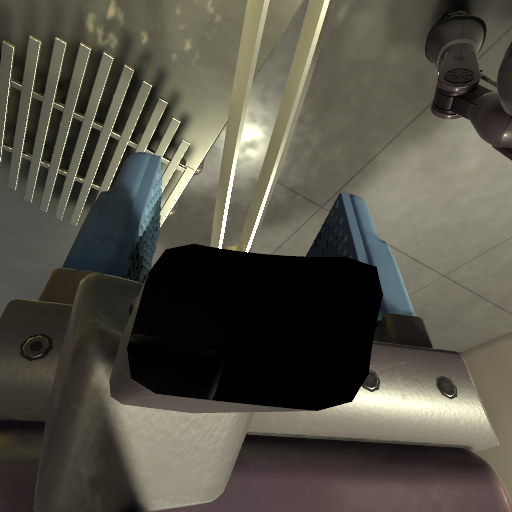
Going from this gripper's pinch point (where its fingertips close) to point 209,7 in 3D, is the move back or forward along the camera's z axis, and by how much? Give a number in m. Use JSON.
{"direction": "forward", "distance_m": 0.058}

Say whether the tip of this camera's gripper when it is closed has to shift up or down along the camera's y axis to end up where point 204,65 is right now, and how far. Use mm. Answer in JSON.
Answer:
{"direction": "up", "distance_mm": 102}

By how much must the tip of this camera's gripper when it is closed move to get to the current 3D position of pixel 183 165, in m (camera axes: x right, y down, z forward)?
(-0.050, -0.052, 0.125)

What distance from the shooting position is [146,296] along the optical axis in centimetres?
2.7

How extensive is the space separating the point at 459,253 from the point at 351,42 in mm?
1083

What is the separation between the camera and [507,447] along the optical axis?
1.907 meters

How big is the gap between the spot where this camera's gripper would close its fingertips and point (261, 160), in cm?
109.8

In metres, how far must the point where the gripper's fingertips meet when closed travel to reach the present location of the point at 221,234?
0.019

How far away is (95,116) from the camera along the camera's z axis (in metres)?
0.235

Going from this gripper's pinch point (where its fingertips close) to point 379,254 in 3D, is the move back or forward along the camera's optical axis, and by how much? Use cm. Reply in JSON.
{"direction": "back", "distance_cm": 2.7}

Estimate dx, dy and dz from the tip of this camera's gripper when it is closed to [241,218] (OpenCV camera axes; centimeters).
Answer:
(-5.4, -13.6, 125.5)

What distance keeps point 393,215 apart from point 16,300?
1.454 metres

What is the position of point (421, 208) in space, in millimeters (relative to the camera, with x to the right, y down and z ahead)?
(654, -188, 1348)

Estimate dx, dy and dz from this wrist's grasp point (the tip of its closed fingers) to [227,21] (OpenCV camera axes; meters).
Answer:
(-0.011, -0.117, 0.063)

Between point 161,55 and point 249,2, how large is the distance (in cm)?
14.0

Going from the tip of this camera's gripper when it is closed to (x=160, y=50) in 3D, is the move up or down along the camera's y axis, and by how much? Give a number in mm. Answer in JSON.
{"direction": "up", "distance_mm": 107}

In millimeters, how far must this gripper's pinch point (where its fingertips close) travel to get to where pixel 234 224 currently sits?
1288

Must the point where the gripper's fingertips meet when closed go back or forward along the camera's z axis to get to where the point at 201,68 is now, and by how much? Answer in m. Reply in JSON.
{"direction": "forward", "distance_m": 0.081}

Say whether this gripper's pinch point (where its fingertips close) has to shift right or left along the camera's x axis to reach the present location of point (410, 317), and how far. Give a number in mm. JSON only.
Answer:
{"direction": "right", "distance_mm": 45}

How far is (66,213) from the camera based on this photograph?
0.301m
